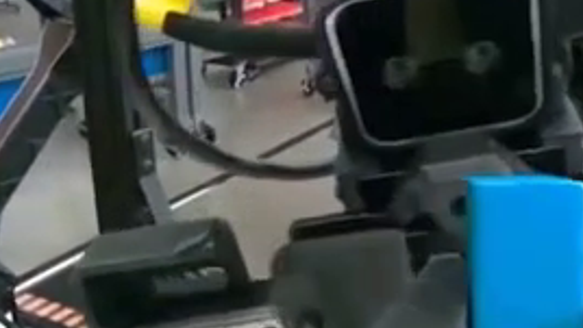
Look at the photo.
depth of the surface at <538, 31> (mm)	141
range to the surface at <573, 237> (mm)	81
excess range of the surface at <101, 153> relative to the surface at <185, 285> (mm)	365
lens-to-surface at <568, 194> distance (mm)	81
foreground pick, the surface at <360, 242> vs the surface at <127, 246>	surface at <360, 242>
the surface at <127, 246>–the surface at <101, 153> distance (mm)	375
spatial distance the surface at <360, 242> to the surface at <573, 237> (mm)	68
